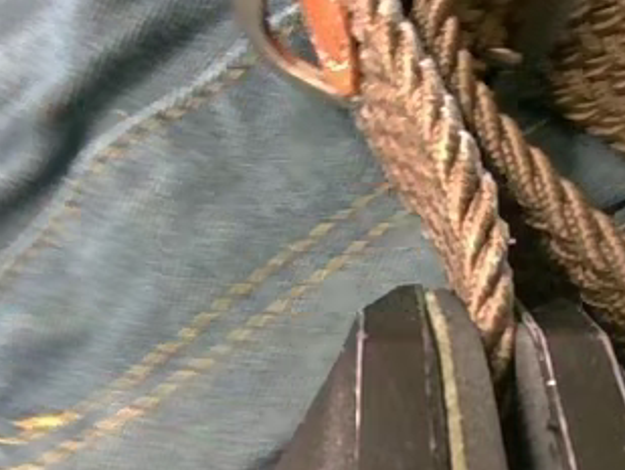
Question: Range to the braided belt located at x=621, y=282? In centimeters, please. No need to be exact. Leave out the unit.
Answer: 8

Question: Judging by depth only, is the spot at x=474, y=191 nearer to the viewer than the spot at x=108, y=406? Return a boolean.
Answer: True

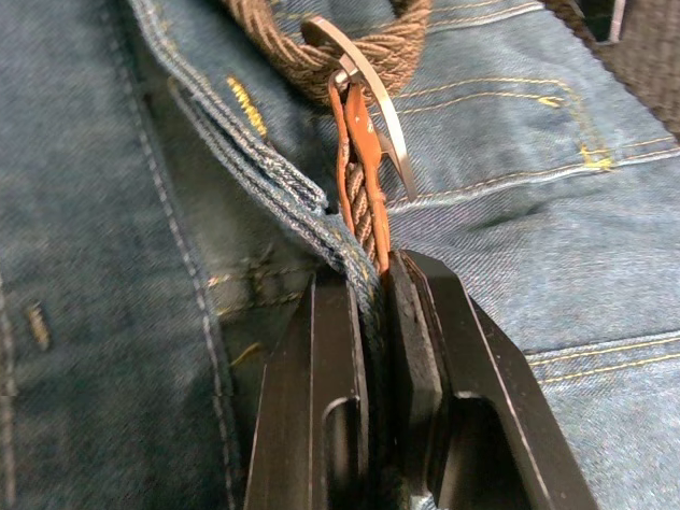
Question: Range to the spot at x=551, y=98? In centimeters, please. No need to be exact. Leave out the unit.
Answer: 16

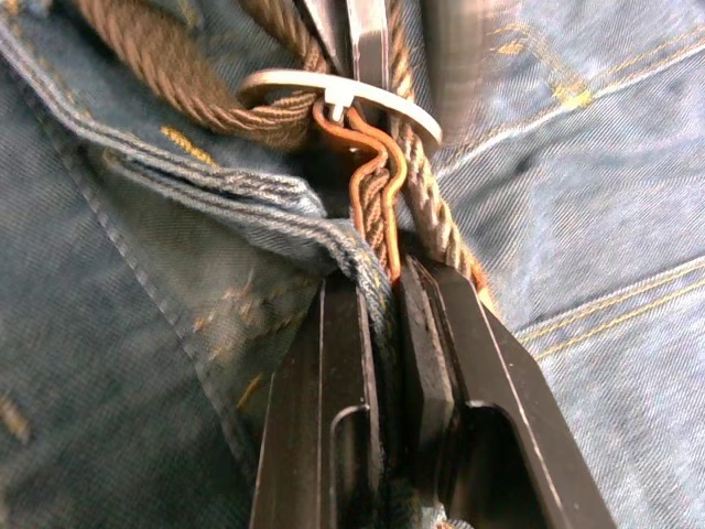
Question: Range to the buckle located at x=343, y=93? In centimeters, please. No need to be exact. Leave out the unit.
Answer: 9

